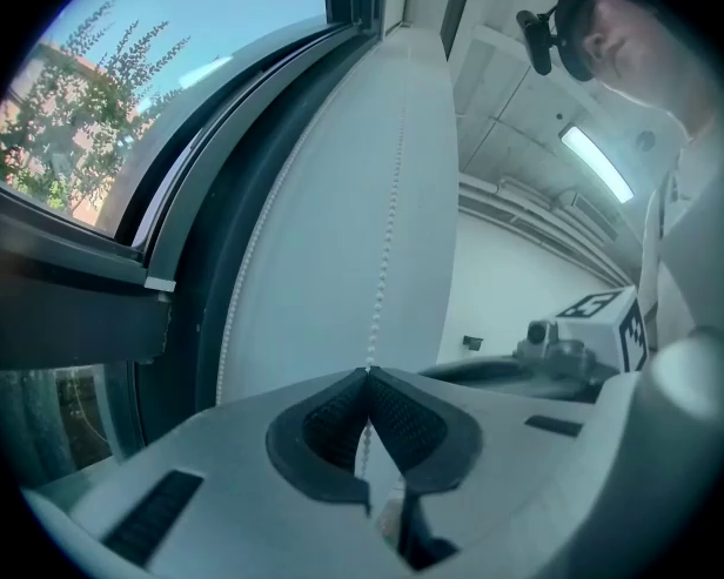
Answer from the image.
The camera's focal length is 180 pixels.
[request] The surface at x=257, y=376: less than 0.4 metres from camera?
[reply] yep
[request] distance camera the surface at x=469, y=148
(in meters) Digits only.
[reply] 1.308
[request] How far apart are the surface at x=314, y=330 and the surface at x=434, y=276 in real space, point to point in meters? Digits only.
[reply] 0.131
